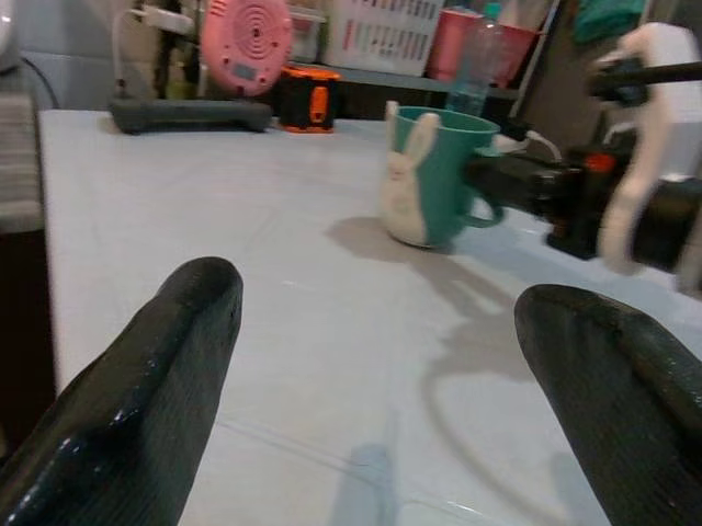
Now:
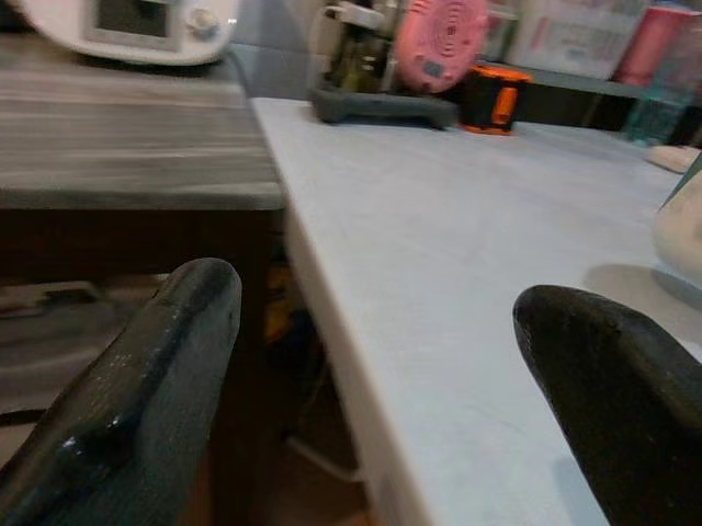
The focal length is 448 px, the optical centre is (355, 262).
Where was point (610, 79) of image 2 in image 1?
[423, 76]
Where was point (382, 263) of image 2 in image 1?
[138, 272]
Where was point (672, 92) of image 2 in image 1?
[474, 85]
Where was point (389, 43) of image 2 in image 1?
[197, 47]
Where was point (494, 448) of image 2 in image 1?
hidden
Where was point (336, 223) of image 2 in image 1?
[98, 236]
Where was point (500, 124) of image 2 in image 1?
[318, 122]
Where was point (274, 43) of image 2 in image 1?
[84, 51]
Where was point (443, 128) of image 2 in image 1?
[262, 131]
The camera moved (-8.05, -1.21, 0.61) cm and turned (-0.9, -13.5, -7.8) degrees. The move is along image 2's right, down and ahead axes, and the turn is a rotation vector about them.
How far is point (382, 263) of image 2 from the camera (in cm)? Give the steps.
In image 1: (138, 272)
Lens distortion: small
Corrected for the turn = (138, 272) rotated by (0.9, 13.5, 7.8) degrees = (258, 244)
Shift in x = 258 - 382 = -124 px
Pixels from centre = 258 - 355 = -97 px
Depth = (focal length × move right - pixels from centre × move ahead) / shift = (448 × (-8.05) - (-97) × 0.61) / (-124) = (-3606.4 - (-59.17)) / (-124) = -3547.23 / (-124) = 28.6 cm
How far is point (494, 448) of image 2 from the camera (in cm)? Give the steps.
In image 1: hidden, so can't triangulate
Depth by eye ≈ 17.1 cm
